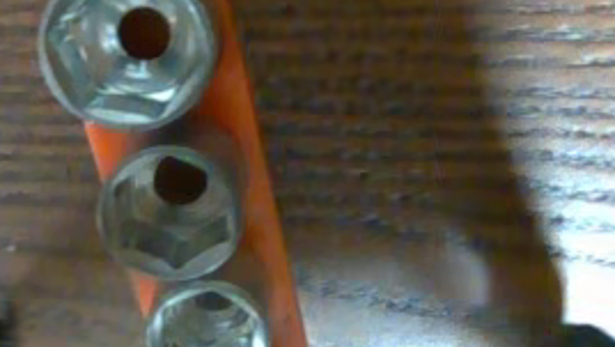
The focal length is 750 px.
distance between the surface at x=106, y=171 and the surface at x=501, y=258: 5.1 cm
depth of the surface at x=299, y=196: 9.4 cm
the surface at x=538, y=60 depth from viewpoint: 9.0 cm
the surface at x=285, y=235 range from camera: 9.6 cm
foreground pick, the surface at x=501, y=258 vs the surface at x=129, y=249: The surface at x=129, y=249
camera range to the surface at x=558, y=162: 9.5 cm
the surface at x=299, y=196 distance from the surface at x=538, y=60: 3.3 cm
